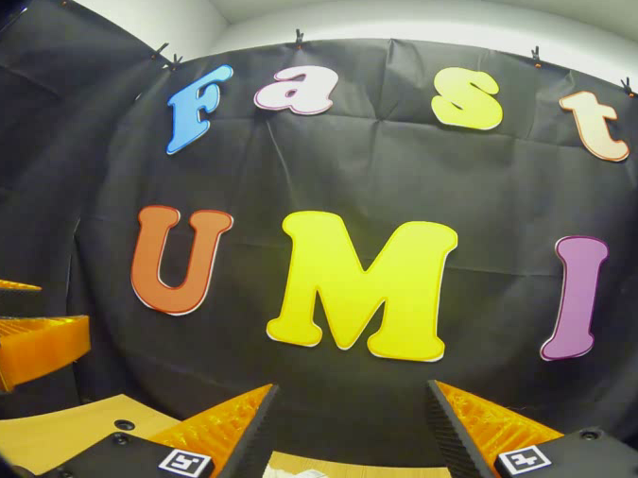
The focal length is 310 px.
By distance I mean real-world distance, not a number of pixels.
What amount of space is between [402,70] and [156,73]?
0.862m

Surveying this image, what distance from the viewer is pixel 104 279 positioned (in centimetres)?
70.6

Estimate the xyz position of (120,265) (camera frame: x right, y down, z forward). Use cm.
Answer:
(-55.0, 7.5, 69.9)

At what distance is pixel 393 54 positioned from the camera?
738 millimetres

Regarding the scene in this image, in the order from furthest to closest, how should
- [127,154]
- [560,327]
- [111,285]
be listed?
[127,154], [111,285], [560,327]

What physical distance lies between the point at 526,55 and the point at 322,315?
3.725ft

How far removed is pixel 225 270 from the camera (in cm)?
62.4

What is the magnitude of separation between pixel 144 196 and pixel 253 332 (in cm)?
52.2

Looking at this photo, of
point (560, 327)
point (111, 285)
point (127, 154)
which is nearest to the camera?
point (560, 327)

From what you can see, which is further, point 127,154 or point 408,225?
point 127,154

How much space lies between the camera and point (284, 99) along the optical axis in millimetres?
733

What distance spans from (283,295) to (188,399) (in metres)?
0.392

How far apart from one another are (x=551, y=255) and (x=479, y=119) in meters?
0.417

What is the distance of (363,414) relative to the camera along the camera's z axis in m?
0.504

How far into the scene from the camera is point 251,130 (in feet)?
2.360

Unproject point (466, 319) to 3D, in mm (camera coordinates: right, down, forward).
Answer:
(275, 173, 502)

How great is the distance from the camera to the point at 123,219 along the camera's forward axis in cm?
73.3

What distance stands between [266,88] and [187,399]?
3.086ft

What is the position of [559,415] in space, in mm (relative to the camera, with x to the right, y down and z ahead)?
(532, 456, 405)

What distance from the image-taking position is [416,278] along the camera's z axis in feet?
1.774

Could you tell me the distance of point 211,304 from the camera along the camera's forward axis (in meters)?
0.612

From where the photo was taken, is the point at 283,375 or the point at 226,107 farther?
the point at 226,107

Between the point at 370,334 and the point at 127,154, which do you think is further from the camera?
the point at 127,154
